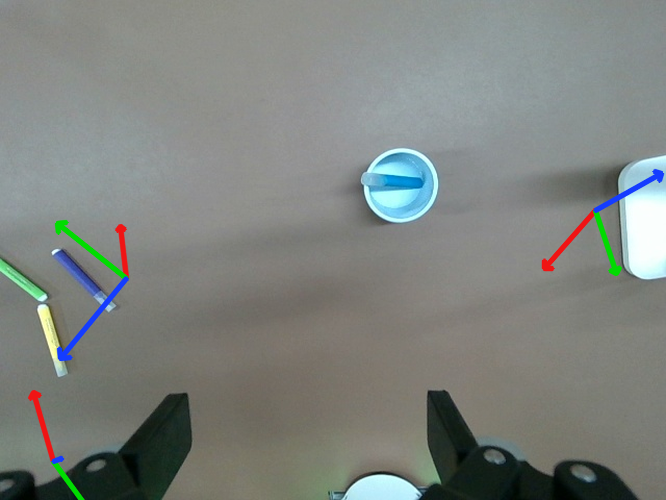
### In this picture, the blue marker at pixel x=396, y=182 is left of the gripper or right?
right

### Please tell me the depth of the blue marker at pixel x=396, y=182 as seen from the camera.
roughly 0.521 m

